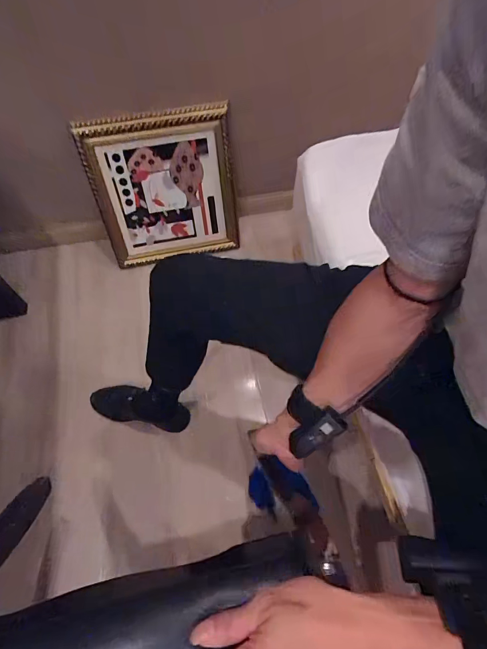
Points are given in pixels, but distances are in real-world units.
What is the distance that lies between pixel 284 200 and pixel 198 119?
529 mm

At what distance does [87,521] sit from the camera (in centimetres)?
84.8

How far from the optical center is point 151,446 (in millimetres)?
932

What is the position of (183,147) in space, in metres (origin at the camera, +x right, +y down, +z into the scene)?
(-0.182, -0.537, 1.073)

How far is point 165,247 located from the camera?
4.173 ft

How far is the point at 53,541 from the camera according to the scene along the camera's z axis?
2.703ft

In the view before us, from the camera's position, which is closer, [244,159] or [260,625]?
[260,625]

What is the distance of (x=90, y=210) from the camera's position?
1.340 m

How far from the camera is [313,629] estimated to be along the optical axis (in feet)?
0.801

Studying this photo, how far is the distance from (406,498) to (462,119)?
500 millimetres

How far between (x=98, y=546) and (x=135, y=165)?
3.428ft

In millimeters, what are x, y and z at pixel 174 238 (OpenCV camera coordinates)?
(-249, -308, 1260)

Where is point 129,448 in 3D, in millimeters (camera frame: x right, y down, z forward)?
(-309, 336, 935)

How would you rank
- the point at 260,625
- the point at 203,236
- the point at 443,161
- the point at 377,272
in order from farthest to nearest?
the point at 203,236
the point at 377,272
the point at 260,625
the point at 443,161

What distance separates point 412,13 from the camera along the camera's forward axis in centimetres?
62.5

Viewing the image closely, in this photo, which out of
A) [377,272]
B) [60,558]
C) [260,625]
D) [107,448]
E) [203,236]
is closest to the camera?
[260,625]

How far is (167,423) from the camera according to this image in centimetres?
95.2

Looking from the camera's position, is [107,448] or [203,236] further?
[203,236]

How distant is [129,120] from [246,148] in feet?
1.890

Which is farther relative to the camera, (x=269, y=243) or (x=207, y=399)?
(x=269, y=243)

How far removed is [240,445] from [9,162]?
1.129 metres

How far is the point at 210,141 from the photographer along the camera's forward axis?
43.01 inches

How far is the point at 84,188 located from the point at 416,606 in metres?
1.374
